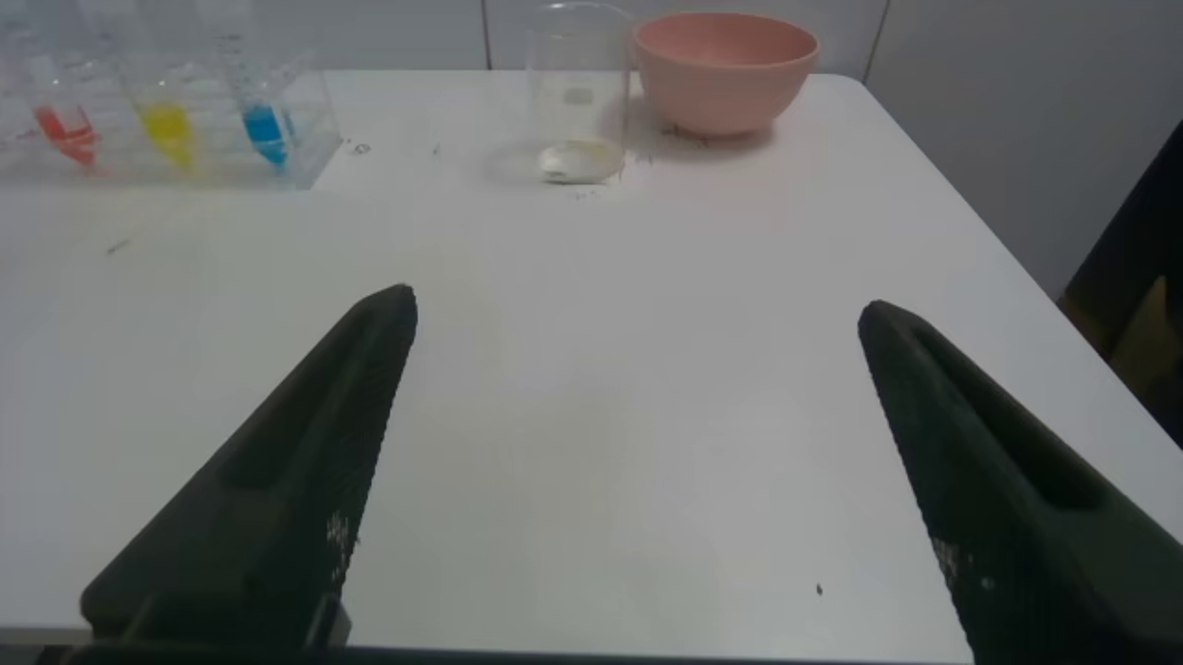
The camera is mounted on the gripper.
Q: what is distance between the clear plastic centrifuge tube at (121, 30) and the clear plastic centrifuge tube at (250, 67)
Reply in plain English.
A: The straight-line distance between the clear plastic centrifuge tube at (121, 30) and the clear plastic centrifuge tube at (250, 67) is 8.4 cm.
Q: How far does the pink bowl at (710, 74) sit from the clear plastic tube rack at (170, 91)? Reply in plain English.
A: The pink bowl at (710, 74) lies at a distance from the clear plastic tube rack at (170, 91) of about 38.2 cm.
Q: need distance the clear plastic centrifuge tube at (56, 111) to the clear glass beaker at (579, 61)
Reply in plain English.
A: Taking depth into account, the clear plastic centrifuge tube at (56, 111) and the clear glass beaker at (579, 61) are 37.9 cm apart.
